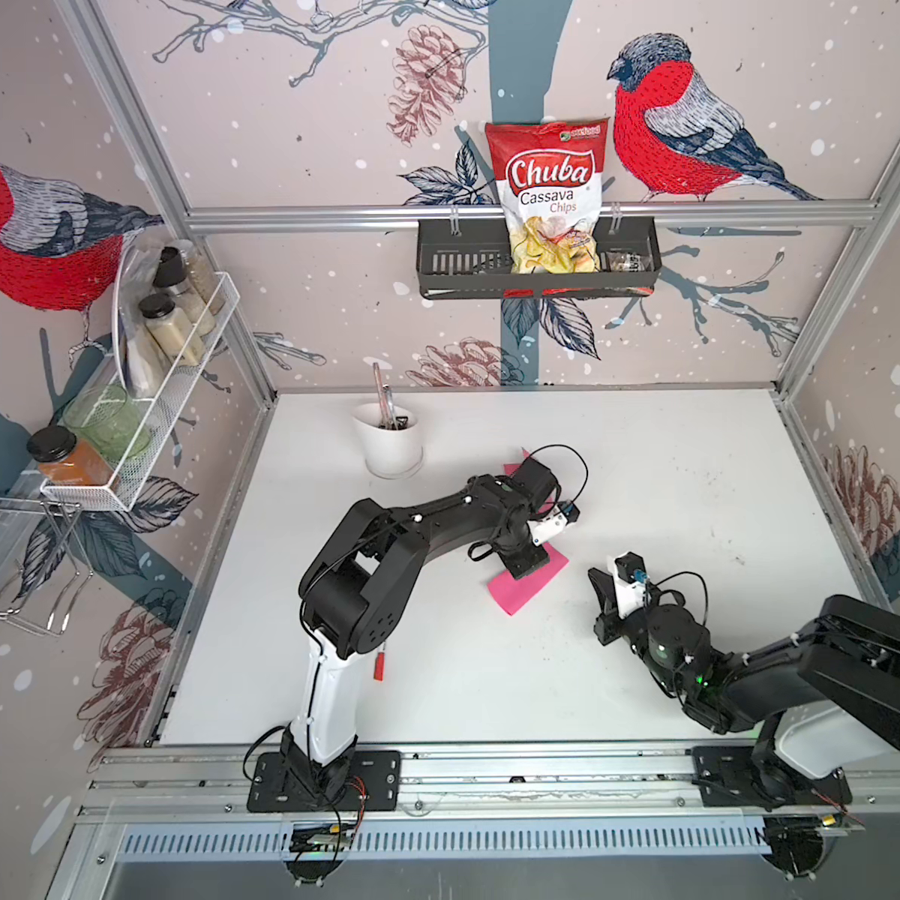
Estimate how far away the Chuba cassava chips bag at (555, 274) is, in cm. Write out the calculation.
Endpoints: (511, 275), (599, 273)
True size ≈ 14.4 cm
Apparent size = √((599 - 511)² + (275 - 273)²) = 88 px
Focal length ≈ 550 px
Depth = focal length · true size / apparent size = 550 · 14.4 / 88 = 90.0 cm
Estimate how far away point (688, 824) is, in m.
0.72
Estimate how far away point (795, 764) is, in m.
0.62
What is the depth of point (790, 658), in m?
0.53
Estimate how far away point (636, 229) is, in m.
0.95
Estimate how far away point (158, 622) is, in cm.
89.7
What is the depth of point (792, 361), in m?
1.22
